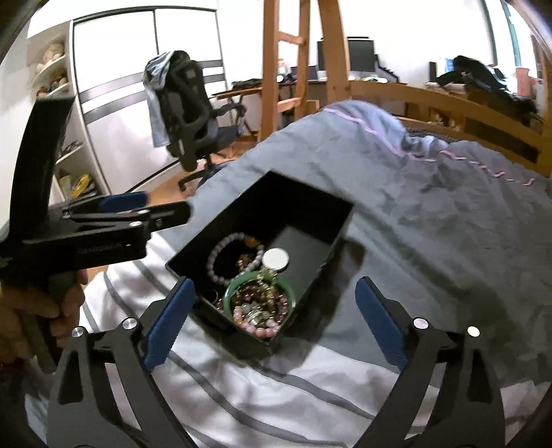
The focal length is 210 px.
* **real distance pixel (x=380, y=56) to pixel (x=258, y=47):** 129 centimeters
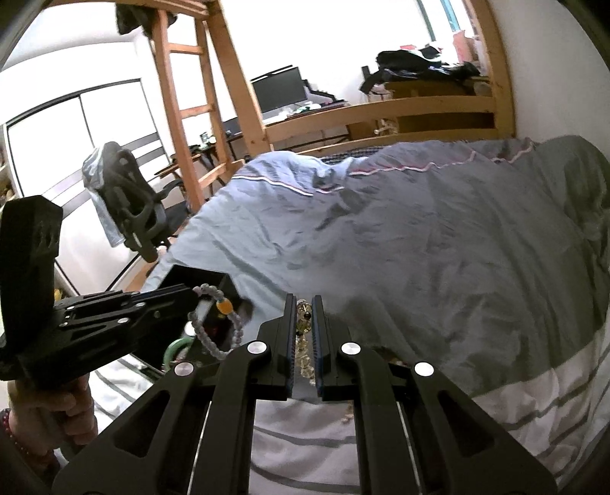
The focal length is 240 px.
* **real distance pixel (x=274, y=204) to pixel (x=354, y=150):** 46 centimeters
